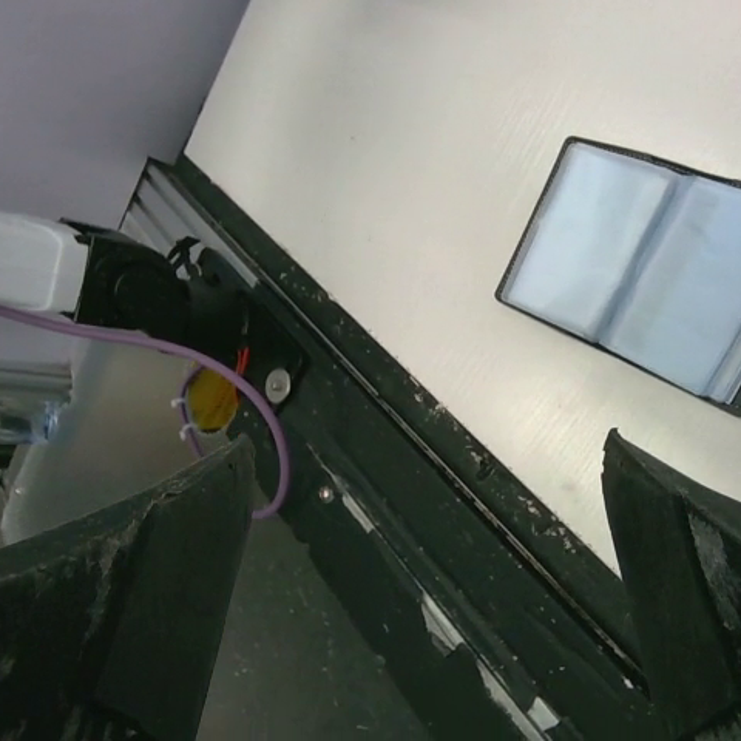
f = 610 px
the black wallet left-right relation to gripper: Right.
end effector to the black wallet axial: 148mm.
